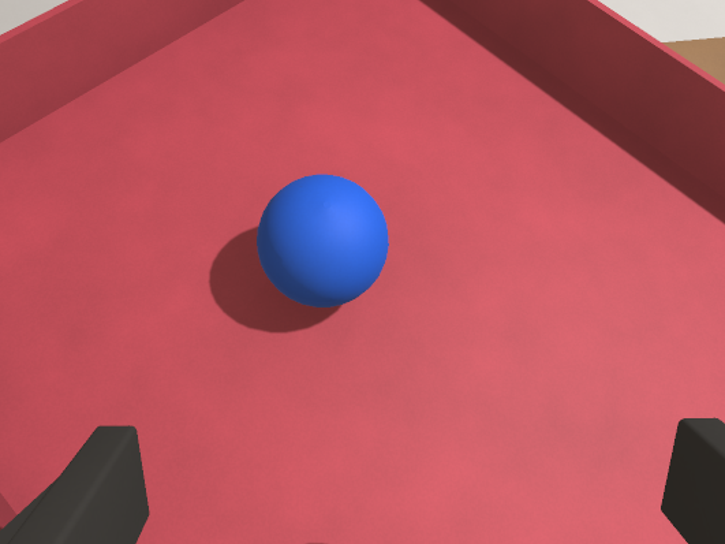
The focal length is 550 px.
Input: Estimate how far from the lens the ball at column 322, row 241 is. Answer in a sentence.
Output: The ball at column 322, row 241 sits about 158 millimeters away.
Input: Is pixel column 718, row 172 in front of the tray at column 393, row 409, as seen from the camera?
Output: No.
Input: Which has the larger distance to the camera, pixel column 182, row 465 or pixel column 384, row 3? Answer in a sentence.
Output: I think pixel column 384, row 3.
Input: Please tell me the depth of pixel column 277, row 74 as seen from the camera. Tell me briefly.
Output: Roughly 238 millimeters.
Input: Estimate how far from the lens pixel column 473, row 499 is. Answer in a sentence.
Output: The camera is 170 millimeters from pixel column 473, row 499.
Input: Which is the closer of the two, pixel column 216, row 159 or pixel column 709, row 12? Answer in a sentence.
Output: Pixel column 216, row 159 is nearer the lens.
